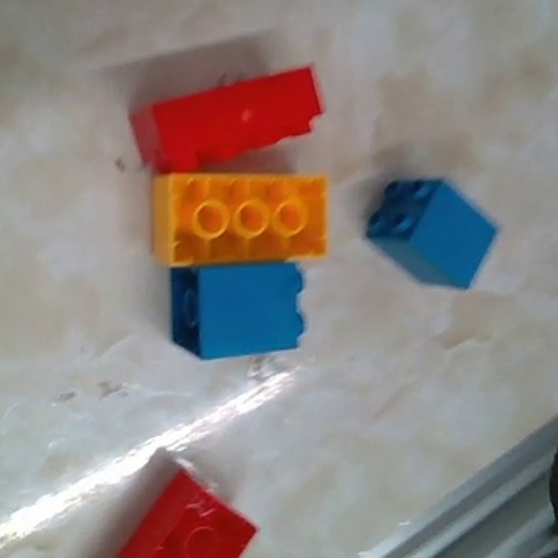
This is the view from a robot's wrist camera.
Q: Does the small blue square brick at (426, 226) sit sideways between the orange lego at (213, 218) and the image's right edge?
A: yes
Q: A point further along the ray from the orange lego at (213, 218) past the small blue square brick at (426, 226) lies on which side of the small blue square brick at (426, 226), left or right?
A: right
